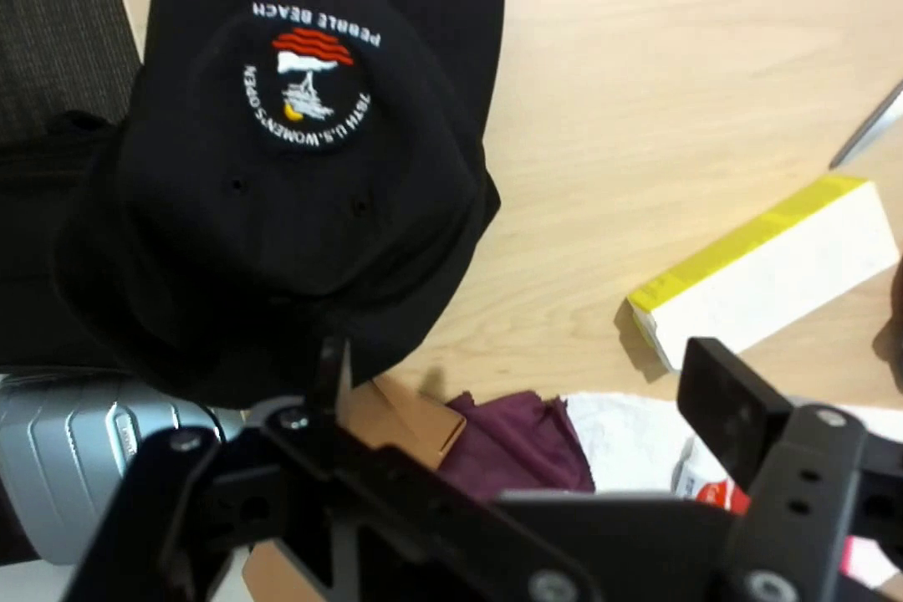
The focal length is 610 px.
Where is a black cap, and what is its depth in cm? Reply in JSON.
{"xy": [290, 201], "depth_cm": 24.5}
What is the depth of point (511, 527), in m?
0.079
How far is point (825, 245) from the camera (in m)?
0.330
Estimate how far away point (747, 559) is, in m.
0.074
